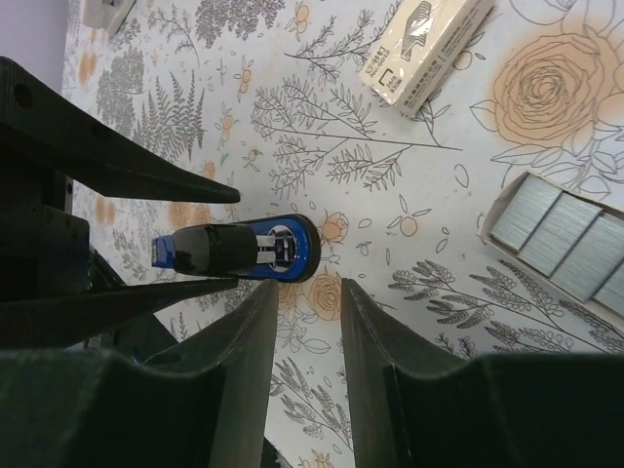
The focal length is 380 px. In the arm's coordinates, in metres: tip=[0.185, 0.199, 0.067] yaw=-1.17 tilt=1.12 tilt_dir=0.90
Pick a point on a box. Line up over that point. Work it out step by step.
Box: pixel (427, 31)
Where the gripper would land: (390, 279)
Offset right in the picture: about 0.034 m
Offset up in the picture: about 0.103 m
Picture right, in the arm's axes = (cos(yaw), sin(yaw)) = (cos(-1.17), sin(-1.17)) = (0.390, -0.921)
Picture up, in the arm's axes = (-sin(yaw), cos(yaw)) = (0.921, 0.390)
Move = offset right * picture right + offset up * picture up = 0.034 * (0.390, -0.921) + 0.103 * (0.921, 0.390) = (0.108, 0.009) m
Target = tip + move = (0.185, 0.199) + (0.108, 0.009) = (0.293, 0.208) m
Distance to move = sqrt(0.108^2 + 0.009^2) = 0.108 m
Lined up before moving (within 0.02 m)? 0.108 >= 0.02, so no
